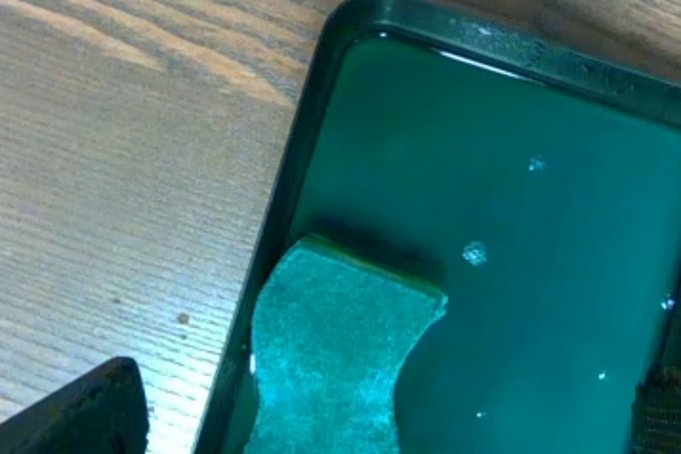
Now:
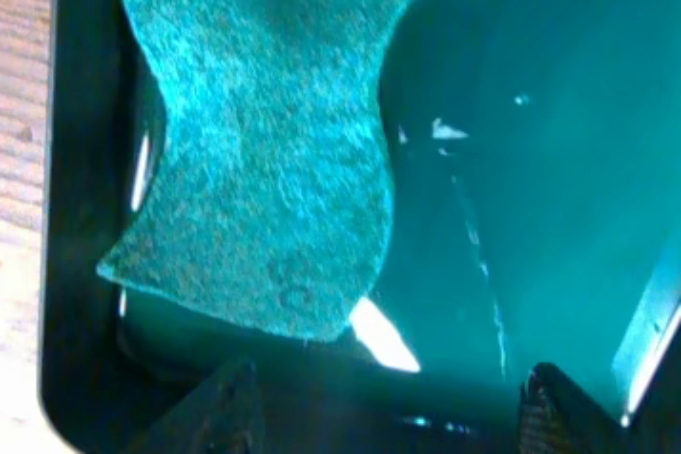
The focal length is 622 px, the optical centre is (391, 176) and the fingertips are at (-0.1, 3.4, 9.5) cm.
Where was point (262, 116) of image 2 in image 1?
[328, 408]
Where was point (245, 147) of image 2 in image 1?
[314, 428]
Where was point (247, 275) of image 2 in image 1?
out of view
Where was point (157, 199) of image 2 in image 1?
out of view
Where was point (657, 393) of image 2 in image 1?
out of view
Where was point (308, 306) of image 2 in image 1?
out of view
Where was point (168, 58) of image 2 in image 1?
[271, 368]
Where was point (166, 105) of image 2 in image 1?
[262, 397]
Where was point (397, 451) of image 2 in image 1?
out of view
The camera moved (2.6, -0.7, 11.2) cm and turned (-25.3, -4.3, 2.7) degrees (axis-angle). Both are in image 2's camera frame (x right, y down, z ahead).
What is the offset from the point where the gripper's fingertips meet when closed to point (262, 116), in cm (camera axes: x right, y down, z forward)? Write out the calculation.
Same point in image 1: (328, 408)
Lens distortion: small
Corrected for the turn = (328, 408) rotated by (25.3, 4.3, -2.7) degrees = (382, 124)
Disparity in x = 382 - 262 = 120 px
Pixels from centre = 382 - 391 = -9 px
Depth = (focal length * move right - pixels from centre * move ahead) / disparity = (622 * 2.6 - (-9) * 11.2) / 120 = (1617.2 - (-100.8)) / 120 = 1718 / 120 = 14.3 cm
Right of the camera = (x - centre x) * depth / focal length = (262 - 391) * 14.3 / 622 = -3.0 cm
Down from the camera = (y - centre y) * depth / focal length = (116 - 176) * 14.3 / 622 = -1.4 cm
Offset = (right, down, depth) - fingertips = (-3.0, -1.4, 14.3) - (-0.1, 3.4, 9.5) = (-2.9, -4.8, 4.8) cm
Is that point where the fingertips would close? no
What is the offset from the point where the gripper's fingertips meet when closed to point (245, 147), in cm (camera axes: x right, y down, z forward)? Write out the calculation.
Same point in image 1: (314, 428)
Lens distortion: small
Corrected for the turn = (314, 428) rotated by (25.3, 4.3, -2.7) degrees = (370, 142)
Disparity in x = 370 - 245 = 125 px
Pixels from centre = 370 - 391 = -21 px
Depth = (focal length * move right - pixels from centre * move ahead) / disparity = (622 * 2.6 - (-21) * 11.2) / 125 = (1617.2 - (-235.2)) / 125 = 1852.4 / 125 = 14.8 cm
Right of the camera = (x - centre x) * depth / focal length = (245 - 391) * 14.8 / 622 = -3.5 cm
Down from the camera = (y - centre y) * depth / focal length = (147 - 176) * 14.8 / 622 = -0.7 cm
Offset = (right, down, depth) - fingertips = (-3.5, -0.7, 14.8) - (-0.1, 3.4, 9.5) = (-3.4, -4.1, 5.3) cm
Is that point where the fingertips would close? no
